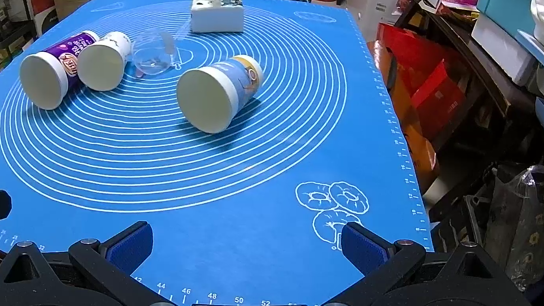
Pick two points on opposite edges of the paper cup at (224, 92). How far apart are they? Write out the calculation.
Real span ≈ 5.8 cm
Endpoints: (196, 69), (242, 107)
Apparent span = √((242 − 196)² + (107 − 69)²) = 60 px
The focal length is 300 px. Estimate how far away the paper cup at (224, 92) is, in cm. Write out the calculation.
Distance = focal length × real span ÷ apparent span = 300 × 5.8 ÷ 60 = 29.0 cm
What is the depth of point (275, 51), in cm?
43.8
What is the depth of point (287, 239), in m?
0.230
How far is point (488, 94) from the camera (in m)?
0.523
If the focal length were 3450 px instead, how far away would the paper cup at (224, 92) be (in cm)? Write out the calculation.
Distance = focal length × real span ÷ apparent span = 3450 × 5.8 ÷ 60 = 333.5 cm
